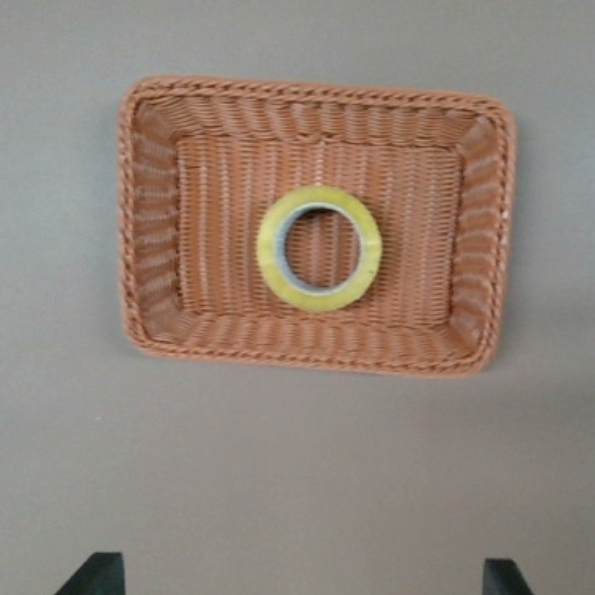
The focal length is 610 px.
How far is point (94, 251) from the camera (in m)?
0.608
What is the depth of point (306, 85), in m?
0.521
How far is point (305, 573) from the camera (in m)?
0.668
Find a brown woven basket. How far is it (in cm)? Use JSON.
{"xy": [211, 149], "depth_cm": 58.6}
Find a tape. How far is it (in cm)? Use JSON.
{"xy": [305, 198], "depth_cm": 56.0}
